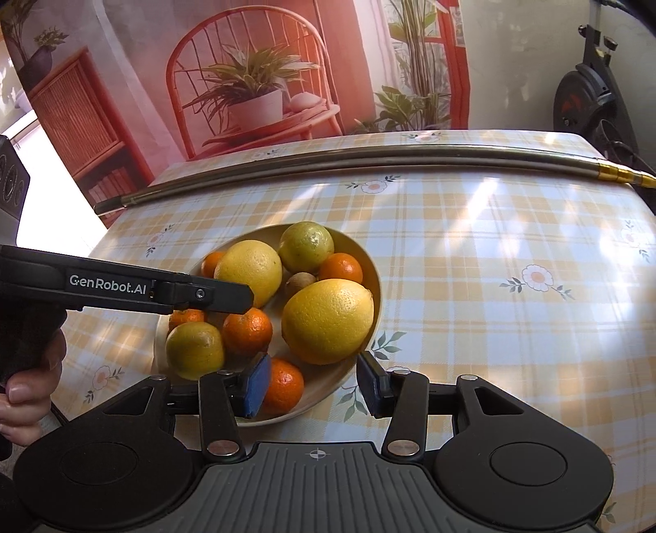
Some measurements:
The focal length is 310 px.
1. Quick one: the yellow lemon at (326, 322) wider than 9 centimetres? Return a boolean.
False
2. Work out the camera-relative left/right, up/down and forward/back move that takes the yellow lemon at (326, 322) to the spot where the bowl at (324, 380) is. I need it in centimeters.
Left by 0.1 centimetres, down by 4.1 centimetres and forward by 1.8 centimetres
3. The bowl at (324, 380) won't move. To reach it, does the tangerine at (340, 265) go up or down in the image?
Down
